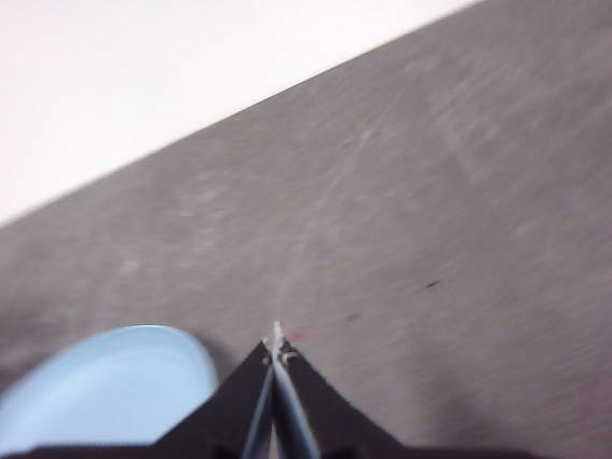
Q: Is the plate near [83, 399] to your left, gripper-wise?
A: Yes
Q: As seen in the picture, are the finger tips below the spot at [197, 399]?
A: No
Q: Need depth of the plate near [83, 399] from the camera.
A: 34.2cm
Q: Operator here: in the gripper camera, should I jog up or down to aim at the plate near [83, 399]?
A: Down
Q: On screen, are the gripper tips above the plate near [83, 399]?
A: Yes
